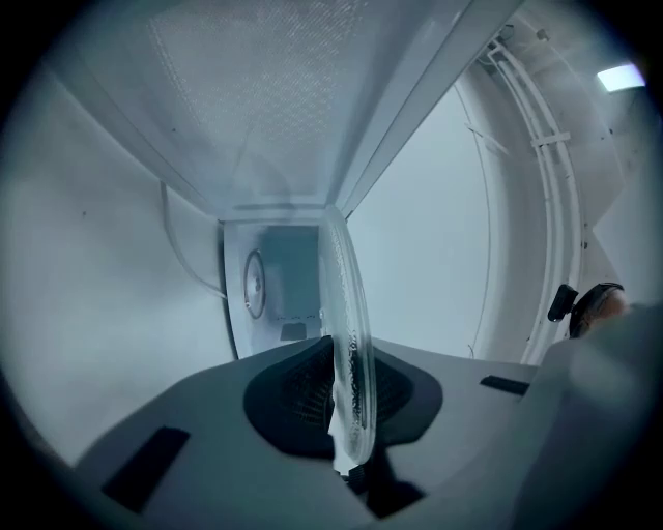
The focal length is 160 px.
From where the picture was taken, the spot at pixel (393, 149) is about 11.7 cm away.
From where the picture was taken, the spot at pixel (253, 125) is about 8.6 cm away.
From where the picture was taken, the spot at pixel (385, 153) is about 12.3 cm away.
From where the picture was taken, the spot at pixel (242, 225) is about 27.7 cm away.
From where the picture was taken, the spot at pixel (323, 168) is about 14.5 cm away.
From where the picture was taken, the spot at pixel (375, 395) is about 7.6 cm away.
